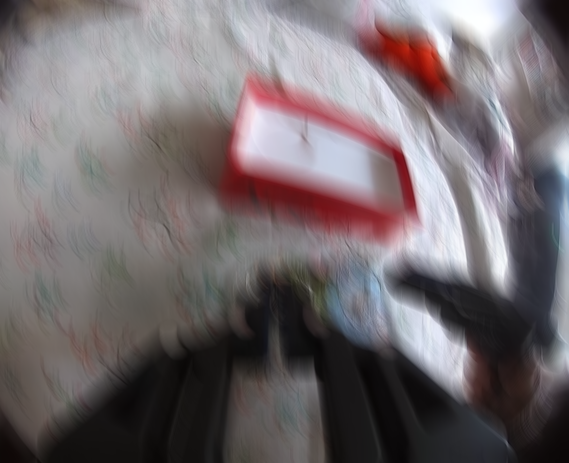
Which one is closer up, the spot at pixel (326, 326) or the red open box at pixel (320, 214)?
spot at pixel (326, 326)
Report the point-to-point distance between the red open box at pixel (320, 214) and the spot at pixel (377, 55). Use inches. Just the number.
31.1
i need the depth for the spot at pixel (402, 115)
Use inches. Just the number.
15.7
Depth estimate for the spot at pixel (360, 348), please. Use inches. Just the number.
2.6
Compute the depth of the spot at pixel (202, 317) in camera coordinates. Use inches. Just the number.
5.4
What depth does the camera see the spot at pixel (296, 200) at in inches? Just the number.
6.5
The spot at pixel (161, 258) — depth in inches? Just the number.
5.5
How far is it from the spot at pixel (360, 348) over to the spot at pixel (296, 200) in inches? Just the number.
4.7
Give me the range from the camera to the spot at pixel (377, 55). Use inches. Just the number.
22.0
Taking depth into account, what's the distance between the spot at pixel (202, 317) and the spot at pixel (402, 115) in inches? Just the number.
21.2
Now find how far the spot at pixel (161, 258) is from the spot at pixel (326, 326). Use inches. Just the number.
4.7
